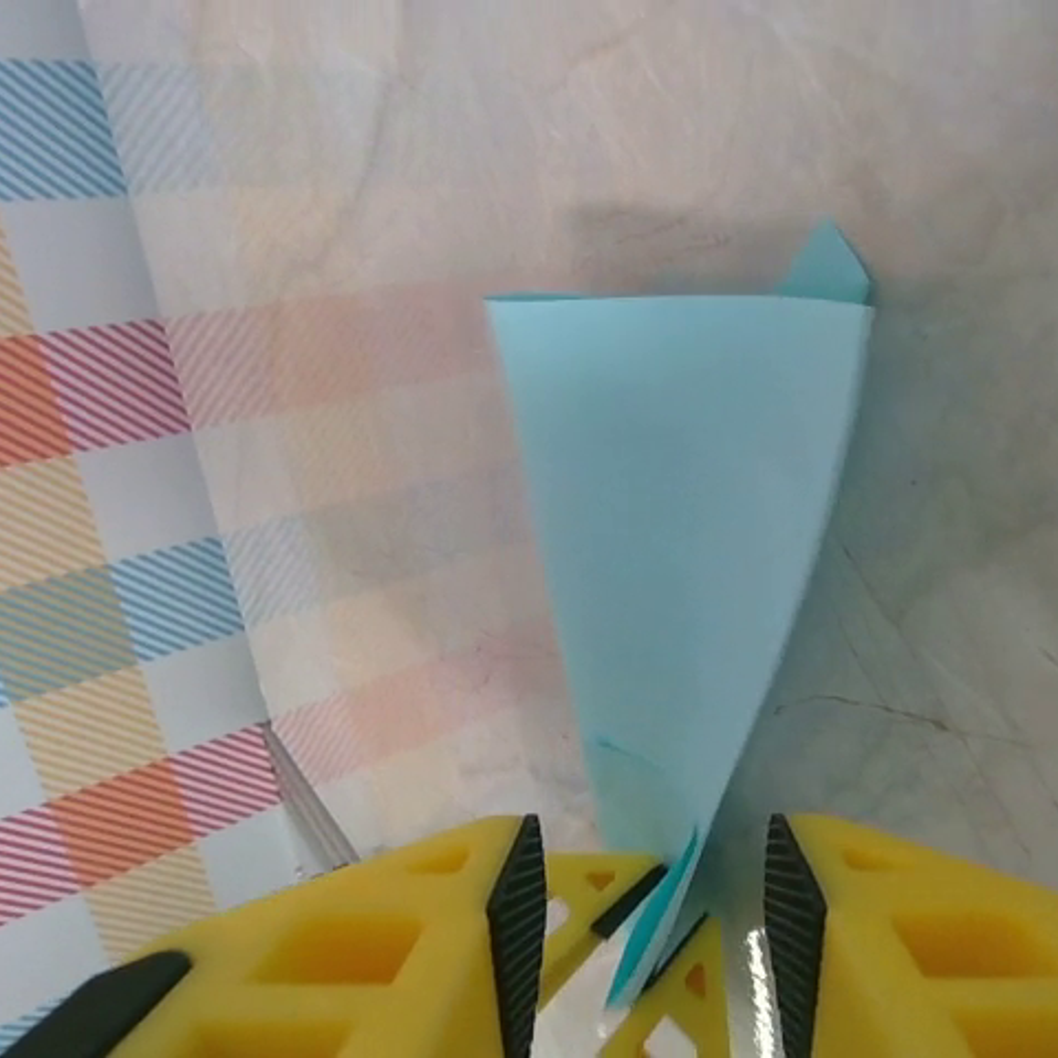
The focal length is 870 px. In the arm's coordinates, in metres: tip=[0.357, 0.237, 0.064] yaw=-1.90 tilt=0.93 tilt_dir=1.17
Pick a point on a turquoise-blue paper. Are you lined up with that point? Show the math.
Turquoise-blue paper: pixel (682, 419)
Where the gripper would land if lowered vertically: (957, 686)
Gap right in the picture ≈ -0.055 m
Gap up in the picture ≈ 0.029 m
Picture right, in the arm's axes = (cos(yaw), sin(yaw)) = (cos(-1.90), sin(-1.90)) = (-0.323, -0.946)
Picture up, in the arm's axes = (-sin(yaw), cos(yaw)) = (0.946, -0.323)
Move = gap right × picture right + gap up × picture up = -0.055 × (-0.323, -0.946) + 0.029 × (0.946, -0.323) = (0.045, 0.043) m
Goal = tip + move = (0.357, 0.237) + (0.045, 0.043) = (0.402, 0.280) m
Distance to move = √(0.045² + 0.043²) = 0.062 m
Lined up (within 0.02 m)? 0.062 ≥ 0.02, so no
